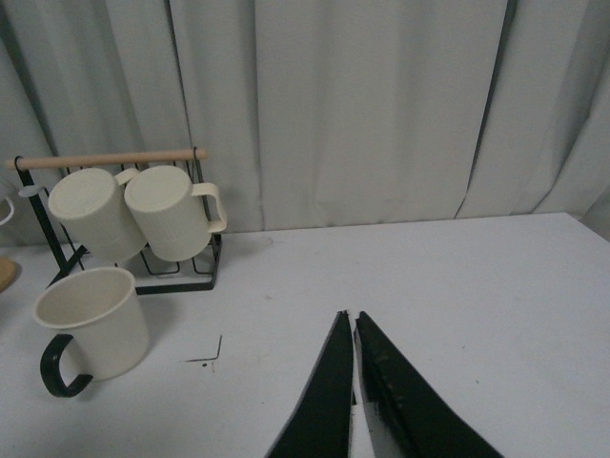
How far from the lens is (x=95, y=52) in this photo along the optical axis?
46.6 centimetres

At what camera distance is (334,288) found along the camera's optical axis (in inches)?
20.81

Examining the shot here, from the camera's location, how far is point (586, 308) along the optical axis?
48.2cm

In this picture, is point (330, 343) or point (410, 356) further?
point (410, 356)

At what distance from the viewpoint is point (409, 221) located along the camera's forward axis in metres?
0.680

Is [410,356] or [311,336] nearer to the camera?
[410,356]

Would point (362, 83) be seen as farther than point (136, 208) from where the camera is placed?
Yes

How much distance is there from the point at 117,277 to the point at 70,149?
243 mm

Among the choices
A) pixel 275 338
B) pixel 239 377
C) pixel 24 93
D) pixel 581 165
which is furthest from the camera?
pixel 581 165

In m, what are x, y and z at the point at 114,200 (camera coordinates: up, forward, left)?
(0.038, 0.433, 0.218)

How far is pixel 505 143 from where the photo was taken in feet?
1.880

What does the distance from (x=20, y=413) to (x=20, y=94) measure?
0.387 meters

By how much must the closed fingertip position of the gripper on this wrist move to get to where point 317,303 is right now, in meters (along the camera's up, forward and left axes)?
(-0.070, 0.402, -0.009)

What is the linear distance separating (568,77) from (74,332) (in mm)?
686

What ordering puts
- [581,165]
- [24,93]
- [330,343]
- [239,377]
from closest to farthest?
[330,343] < [239,377] < [24,93] < [581,165]

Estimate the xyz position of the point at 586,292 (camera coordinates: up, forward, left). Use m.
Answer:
(-0.079, 0.507, -0.380)

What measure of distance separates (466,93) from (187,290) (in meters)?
0.473

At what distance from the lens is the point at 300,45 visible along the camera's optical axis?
471mm

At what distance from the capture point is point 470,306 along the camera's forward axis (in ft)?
1.610

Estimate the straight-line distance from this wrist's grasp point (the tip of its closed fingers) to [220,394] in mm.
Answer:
332

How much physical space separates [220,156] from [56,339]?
317mm

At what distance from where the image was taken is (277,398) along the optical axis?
380mm

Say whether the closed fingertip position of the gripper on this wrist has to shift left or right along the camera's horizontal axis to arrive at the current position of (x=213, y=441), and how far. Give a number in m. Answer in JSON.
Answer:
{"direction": "left", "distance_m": 0.092}

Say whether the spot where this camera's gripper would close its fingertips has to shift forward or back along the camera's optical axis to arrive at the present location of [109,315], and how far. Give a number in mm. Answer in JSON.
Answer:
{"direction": "forward", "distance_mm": 256}

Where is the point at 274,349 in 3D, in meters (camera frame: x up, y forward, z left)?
(-0.133, 0.436, 0.036)

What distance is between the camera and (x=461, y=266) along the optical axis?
0.563m

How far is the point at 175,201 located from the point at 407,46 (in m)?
0.351
